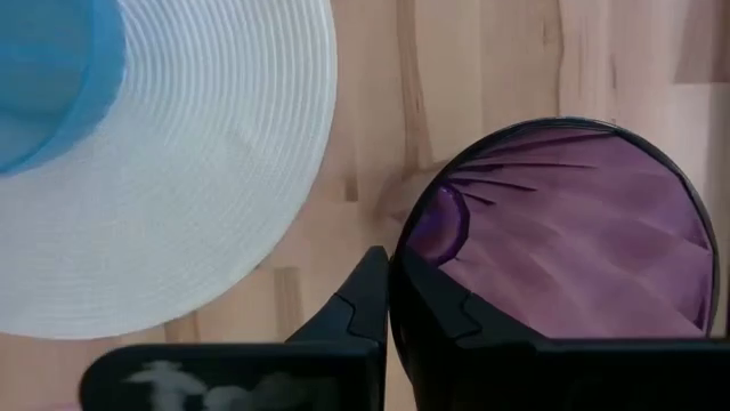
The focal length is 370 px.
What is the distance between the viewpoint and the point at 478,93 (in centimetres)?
25.3

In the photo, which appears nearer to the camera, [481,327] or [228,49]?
[481,327]

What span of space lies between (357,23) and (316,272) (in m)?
0.171

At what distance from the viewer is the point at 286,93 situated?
247 mm

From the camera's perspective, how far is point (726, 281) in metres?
0.272

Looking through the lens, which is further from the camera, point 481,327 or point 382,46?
point 382,46

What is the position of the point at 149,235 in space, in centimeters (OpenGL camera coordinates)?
(-14.6, -2.3, -25.4)

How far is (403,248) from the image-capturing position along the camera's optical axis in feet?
0.332

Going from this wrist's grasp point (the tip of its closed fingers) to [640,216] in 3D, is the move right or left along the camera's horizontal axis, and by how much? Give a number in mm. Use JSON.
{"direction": "right", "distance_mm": 88}

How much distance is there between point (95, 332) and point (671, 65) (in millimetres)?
444

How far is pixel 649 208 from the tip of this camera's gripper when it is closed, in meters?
0.094

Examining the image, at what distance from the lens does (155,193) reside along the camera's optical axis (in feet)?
0.826

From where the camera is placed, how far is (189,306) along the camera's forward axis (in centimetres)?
26.0

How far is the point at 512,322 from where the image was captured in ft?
0.210

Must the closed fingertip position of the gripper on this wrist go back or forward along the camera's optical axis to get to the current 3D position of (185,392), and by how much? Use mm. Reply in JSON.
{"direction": "back", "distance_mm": 75}

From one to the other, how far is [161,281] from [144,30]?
168mm

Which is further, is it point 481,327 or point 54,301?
point 54,301

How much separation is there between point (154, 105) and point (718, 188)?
399mm

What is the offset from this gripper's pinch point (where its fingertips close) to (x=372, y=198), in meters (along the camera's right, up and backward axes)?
(-0.004, 0.022, -0.149)

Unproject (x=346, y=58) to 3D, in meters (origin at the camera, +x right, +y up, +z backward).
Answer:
(-0.011, 0.096, -0.248)

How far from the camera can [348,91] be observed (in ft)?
0.822

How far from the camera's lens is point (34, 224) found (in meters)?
0.251

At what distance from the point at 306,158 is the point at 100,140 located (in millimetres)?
138

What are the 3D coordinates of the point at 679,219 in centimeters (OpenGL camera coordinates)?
(11.0, -0.6, -12.8)

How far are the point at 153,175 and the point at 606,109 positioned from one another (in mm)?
315
